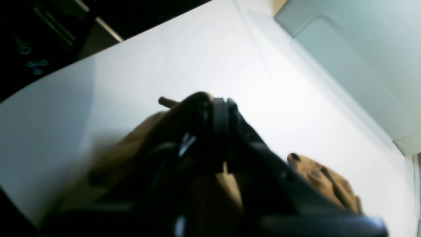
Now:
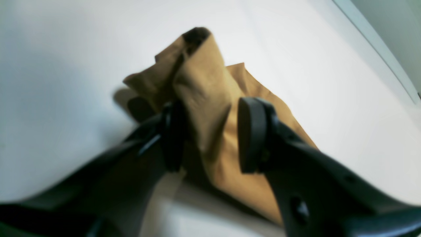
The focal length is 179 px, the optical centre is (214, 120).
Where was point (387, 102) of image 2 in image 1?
[367, 140]
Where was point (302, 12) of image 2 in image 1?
[304, 75]
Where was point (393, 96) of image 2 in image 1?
[372, 138]
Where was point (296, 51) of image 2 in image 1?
[301, 94]
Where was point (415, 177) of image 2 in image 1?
[395, 197]
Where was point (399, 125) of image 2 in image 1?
[378, 157]
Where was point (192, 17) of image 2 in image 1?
[246, 67]
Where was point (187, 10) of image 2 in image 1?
[244, 63]
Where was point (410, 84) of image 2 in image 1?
[386, 134]
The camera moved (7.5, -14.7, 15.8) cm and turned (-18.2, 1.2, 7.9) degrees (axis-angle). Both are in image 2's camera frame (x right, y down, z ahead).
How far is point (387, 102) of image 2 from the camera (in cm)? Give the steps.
In image 1: (367, 140)
Lens distortion: small
Without the rotation = (367, 140) rotated by (18.2, -1.2, -7.9) degrees = (363, 61)
Parallax in y = 61 − 102 = -41 px
Pixels from centre = 61 − 120 = -59 px
Depth = (focal length × move down − pixels from centre × move ahead) ÷ parallax = (179 × (-14.7) − (-59) × 15.8) ÷ (-41) = (-2631.3 − (-932.2)) ÷ (-41) = -1699.1 ÷ (-41) = 41.4 cm
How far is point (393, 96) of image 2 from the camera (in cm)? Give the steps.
In image 1: (372, 138)
Lens distortion: too large to triangulate
Estimated depth ≈ 43.4 cm
